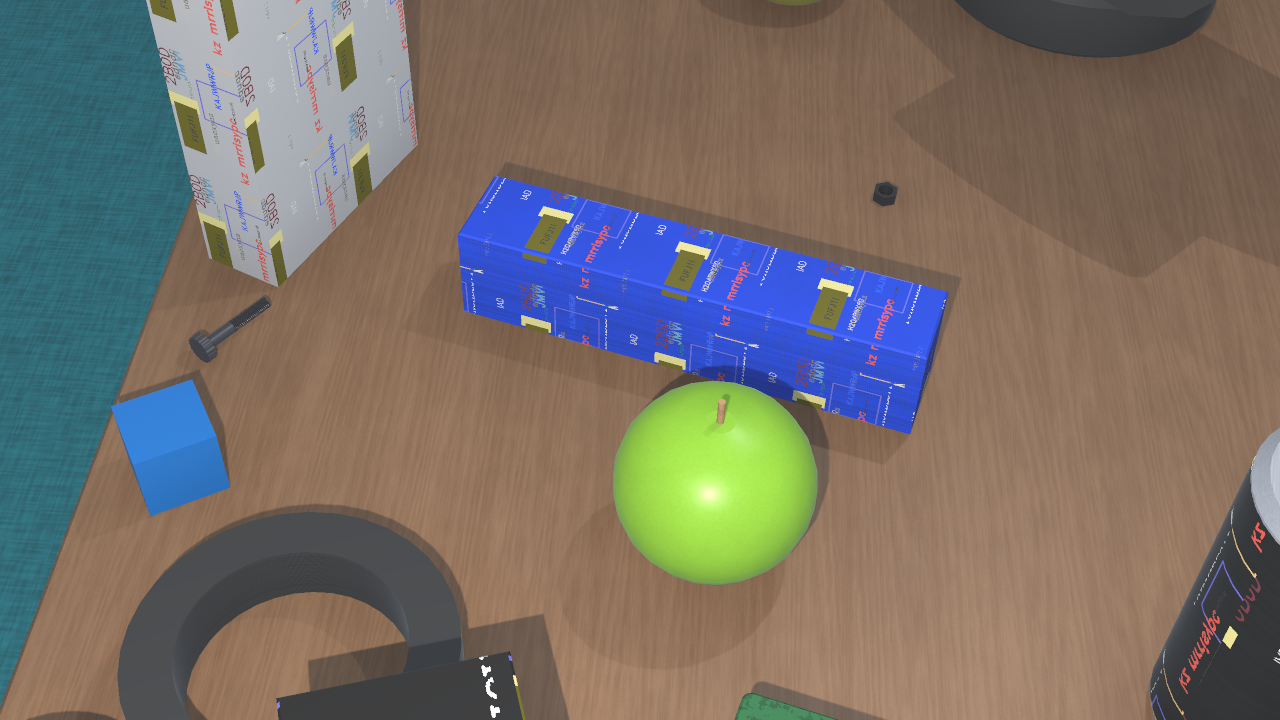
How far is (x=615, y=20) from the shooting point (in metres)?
0.798

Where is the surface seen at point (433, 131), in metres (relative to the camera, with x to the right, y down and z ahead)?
(-0.094, -0.104, 0.738)

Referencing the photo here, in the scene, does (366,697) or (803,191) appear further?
(803,191)

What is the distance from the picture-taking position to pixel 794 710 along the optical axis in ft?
1.652

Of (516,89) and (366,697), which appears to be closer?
(366,697)

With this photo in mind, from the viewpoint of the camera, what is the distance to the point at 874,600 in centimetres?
57.2

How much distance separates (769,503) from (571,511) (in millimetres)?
92

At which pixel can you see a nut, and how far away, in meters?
(885, 190), 0.715 meters

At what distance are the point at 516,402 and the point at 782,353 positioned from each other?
105 millimetres

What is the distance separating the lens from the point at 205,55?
0.588 metres

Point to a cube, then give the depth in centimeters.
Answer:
(171,447), 57.3 centimeters

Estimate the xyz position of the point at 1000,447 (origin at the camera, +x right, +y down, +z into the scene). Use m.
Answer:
(0.138, 0.033, 0.620)

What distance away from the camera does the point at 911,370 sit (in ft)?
1.959

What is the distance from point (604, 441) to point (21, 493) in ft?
3.880

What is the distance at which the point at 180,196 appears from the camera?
6.325ft

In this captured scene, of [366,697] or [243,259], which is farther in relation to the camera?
[243,259]

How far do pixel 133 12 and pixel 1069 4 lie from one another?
1.688 meters

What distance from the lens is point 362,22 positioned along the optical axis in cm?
65.2

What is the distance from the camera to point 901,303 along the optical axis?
60.9cm
